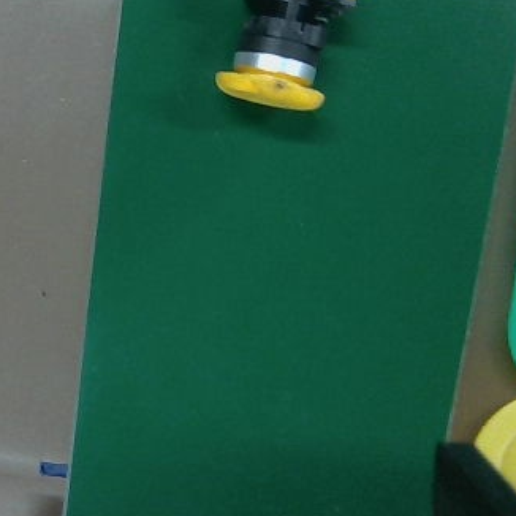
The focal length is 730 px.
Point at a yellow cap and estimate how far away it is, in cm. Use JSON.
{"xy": [255, 86], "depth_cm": 25.9}
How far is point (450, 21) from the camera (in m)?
0.27
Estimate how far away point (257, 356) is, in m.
0.29
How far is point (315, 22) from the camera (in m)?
0.26
